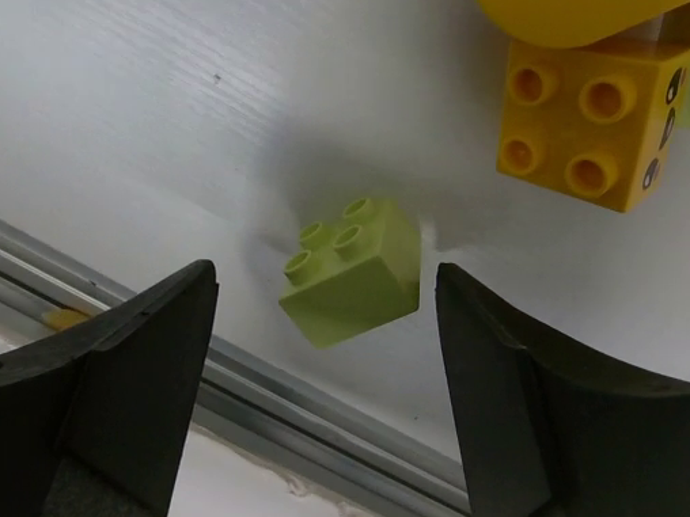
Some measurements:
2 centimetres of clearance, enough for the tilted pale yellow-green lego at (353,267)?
No.

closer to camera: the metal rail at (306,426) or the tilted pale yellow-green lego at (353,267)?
tilted pale yellow-green lego

